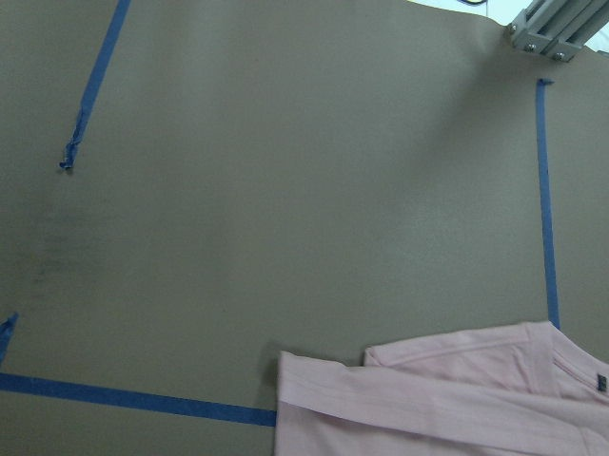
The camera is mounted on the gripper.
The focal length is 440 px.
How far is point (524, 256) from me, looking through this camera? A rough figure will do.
15 in
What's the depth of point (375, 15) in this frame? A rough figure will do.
17 in
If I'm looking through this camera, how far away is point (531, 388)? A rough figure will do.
13 in
